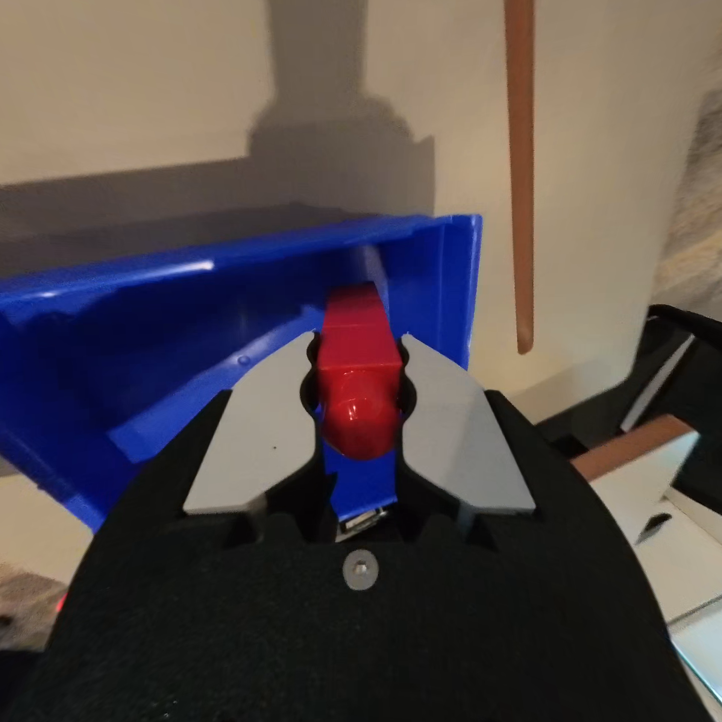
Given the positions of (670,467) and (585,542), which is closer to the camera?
(585,542)

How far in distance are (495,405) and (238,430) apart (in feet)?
0.233

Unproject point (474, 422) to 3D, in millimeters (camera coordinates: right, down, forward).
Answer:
(30, 17, 81)

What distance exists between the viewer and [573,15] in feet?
0.634

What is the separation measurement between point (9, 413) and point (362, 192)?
26.7 cm

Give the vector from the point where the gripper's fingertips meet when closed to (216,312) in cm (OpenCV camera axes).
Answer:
(-11.0, -2.7, 8.7)

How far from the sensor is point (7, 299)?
0.108 metres

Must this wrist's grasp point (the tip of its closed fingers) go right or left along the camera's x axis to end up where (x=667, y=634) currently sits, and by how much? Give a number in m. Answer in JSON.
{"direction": "right", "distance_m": 0.046}

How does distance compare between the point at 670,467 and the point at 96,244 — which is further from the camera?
the point at 670,467

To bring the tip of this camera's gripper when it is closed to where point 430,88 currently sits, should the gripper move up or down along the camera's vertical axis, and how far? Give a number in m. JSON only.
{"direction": "up", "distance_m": 0.164}

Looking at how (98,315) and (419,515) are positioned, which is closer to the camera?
(419,515)

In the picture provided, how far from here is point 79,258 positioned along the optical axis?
0.621 ft

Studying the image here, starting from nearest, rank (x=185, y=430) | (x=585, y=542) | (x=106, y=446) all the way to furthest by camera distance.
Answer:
(x=585, y=542) → (x=185, y=430) → (x=106, y=446)

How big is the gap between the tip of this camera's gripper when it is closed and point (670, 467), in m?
0.538

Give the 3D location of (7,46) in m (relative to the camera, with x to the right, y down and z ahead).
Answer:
(-0.163, -0.145, 0.140)

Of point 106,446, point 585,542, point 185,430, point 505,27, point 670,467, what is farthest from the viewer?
point 670,467

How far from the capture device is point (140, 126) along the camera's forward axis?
0.544 feet

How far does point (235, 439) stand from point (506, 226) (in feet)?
0.908

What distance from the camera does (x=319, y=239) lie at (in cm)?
13.2

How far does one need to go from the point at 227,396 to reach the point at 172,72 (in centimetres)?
18.5

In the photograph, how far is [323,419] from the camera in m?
0.102

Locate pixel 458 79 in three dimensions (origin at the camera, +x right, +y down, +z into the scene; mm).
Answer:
(62, -181, 195)

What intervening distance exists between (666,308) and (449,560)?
106.7cm

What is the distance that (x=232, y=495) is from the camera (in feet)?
0.208

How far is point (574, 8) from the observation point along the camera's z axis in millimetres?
191

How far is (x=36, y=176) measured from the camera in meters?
0.165

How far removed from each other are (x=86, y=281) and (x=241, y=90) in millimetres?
139
